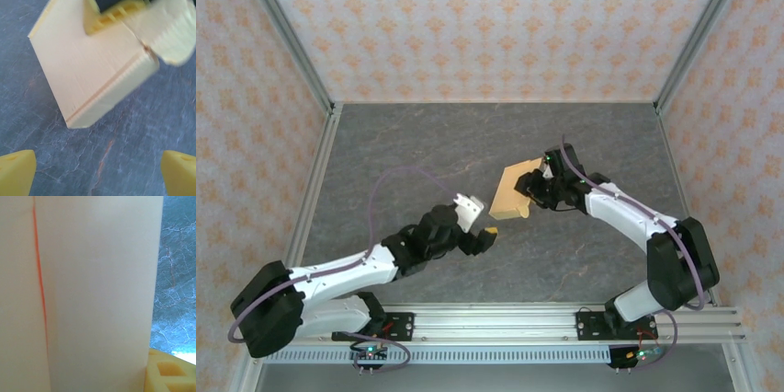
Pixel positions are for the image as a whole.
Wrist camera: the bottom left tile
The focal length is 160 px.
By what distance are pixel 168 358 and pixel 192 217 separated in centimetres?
13.4

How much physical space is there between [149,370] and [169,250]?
135 mm

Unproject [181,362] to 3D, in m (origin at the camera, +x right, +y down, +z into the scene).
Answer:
(0.036, 0.030, 0.069)

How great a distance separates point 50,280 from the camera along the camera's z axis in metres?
0.050

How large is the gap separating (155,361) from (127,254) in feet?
0.160

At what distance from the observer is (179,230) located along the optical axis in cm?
15.2

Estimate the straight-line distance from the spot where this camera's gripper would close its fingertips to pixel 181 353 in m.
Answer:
0.122

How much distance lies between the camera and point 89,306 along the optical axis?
53 millimetres

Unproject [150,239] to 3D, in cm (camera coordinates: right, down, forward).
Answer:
(1.7, -1.8, 5.2)

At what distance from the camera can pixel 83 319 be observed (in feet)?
0.176

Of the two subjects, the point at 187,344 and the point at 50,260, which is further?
the point at 187,344

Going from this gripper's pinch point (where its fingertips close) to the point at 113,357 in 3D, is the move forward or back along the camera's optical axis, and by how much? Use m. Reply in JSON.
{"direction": "back", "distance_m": 0.036}

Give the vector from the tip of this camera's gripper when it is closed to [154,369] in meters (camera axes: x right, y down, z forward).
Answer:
(0.021, -0.004, -0.030)

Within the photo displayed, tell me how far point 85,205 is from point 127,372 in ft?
0.191

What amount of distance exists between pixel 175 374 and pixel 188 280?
4.62 inches

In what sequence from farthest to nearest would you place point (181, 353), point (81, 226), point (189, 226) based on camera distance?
point (181, 353) > point (189, 226) > point (81, 226)

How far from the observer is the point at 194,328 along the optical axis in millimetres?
159

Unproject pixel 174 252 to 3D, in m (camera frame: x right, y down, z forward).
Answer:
(0.077, -0.042, 0.159)

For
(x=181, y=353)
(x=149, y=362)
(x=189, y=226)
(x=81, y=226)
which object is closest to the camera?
(x=81, y=226)

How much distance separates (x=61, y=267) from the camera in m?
0.050

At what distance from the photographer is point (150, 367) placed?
6.5 cm

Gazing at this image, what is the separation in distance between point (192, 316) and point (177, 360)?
0.106m

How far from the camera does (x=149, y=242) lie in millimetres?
52

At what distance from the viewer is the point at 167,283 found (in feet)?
0.553

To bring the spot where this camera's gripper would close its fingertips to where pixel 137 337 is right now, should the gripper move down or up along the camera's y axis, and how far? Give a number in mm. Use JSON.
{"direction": "up", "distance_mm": 18}

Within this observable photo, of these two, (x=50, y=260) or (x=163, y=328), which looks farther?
(x=163, y=328)

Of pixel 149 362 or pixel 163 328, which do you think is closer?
pixel 149 362
